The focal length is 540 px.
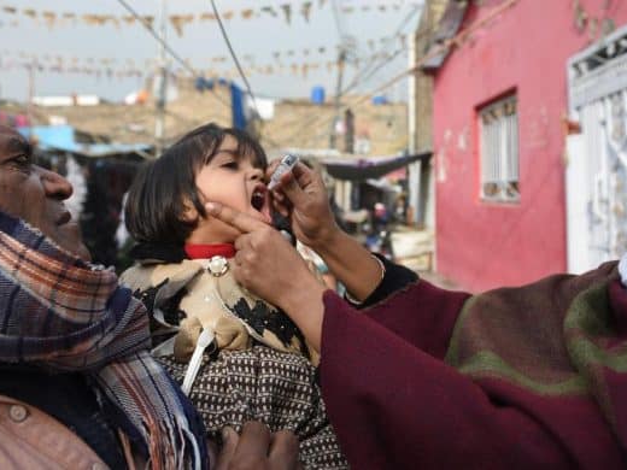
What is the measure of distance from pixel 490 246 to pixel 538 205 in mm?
1521

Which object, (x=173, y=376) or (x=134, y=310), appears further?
(x=173, y=376)

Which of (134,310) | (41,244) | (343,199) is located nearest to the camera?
(41,244)

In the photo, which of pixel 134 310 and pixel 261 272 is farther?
pixel 261 272

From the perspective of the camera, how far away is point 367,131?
28.6 m

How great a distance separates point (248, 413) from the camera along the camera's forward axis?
1158 millimetres

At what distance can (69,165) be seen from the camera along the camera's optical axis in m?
8.62

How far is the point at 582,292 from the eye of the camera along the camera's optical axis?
120 cm

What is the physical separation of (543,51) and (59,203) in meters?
5.88

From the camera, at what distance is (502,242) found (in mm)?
6995

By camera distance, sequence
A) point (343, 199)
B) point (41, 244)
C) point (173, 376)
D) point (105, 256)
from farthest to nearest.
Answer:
point (343, 199)
point (105, 256)
point (173, 376)
point (41, 244)

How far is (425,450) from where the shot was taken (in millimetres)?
971

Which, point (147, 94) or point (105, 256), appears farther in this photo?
point (147, 94)

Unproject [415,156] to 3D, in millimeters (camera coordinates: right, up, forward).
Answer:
(2130, 1649, 11213)

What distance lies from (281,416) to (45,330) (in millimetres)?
583

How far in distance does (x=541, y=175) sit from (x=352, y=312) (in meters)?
5.42

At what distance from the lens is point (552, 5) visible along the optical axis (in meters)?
5.48

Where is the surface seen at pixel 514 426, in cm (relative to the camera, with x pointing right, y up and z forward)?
(36, -34, 95)

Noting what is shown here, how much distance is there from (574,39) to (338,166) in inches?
280

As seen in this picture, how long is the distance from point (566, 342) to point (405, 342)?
348mm

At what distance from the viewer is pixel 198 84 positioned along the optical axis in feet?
38.3

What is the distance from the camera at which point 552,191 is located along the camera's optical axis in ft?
18.6

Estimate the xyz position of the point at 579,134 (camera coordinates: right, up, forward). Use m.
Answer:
(2.46, 0.93, 4.94)
